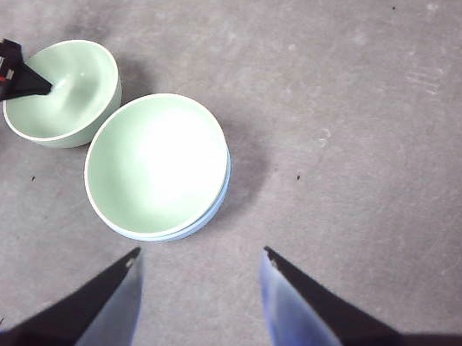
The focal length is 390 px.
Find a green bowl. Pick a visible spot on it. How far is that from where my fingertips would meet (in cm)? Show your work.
Where the fingertips would meet: pixel (202, 257), depth: about 13.4 cm
Green bowl: pixel (156, 165), depth: about 40.8 cm
Ahead = object depth - fingertip depth = 40.8 - 13.4 = 27.4 cm
Right of the fingertips: about -4.8 cm
Down from the fingertips: about -4.3 cm
Straight-line distance = sqrt(ahead^2 + right^2 + down^2) = sqrt(27.4^2 + (-4.8)^2 + (-4.3)^2) = 28.1 cm
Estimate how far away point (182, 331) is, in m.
0.350
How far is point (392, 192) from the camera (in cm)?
36.4
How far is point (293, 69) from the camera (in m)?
0.445
